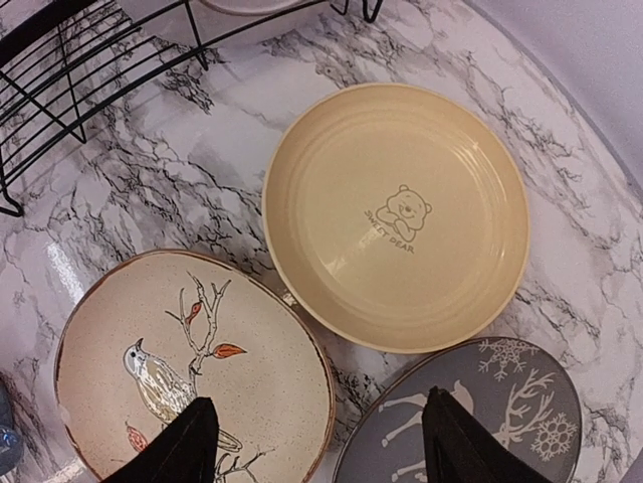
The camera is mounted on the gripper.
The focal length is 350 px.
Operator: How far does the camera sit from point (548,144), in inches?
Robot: 10.9 inches.
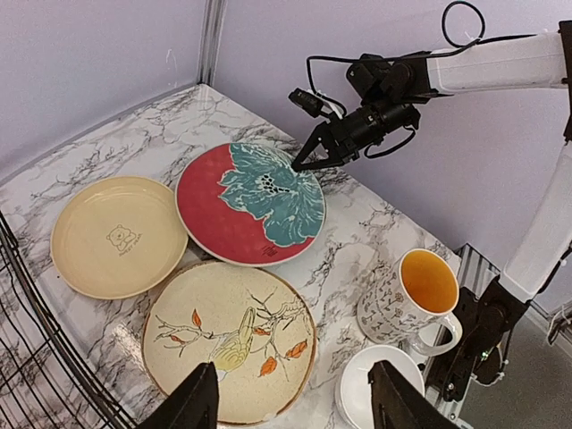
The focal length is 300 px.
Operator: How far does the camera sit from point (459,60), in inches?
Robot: 11.2 inches.
